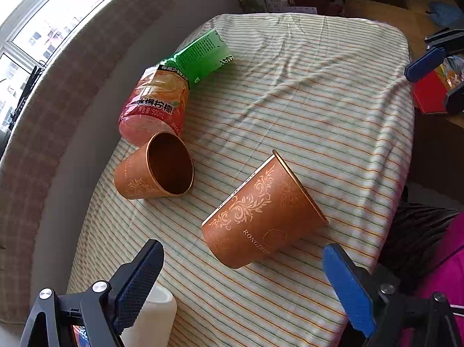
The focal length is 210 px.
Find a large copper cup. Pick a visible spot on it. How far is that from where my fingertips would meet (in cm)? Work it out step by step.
Where the fingertips would meet: at (240, 243), depth ≈ 13.1 cm
Large copper cup: at (271, 211), depth ≈ 13.9 cm
Forward = object depth - fingertip depth = 13.9 - 13.1 = 0.8 cm
Right of the fingertips ≈ 2.0 cm
Down from the fingertips ≈ -1.9 cm
Total distance = √(forward² + right² + down²) = √(0.8² + 2.0² + (-1.9)²) = 2.9 cm
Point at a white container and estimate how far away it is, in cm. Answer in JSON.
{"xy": [145, 340], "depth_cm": 14.7}
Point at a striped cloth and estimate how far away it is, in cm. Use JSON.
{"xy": [317, 89], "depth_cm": 22.3}
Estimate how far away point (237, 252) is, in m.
0.15
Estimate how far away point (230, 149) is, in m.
0.24
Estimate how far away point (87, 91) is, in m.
0.32
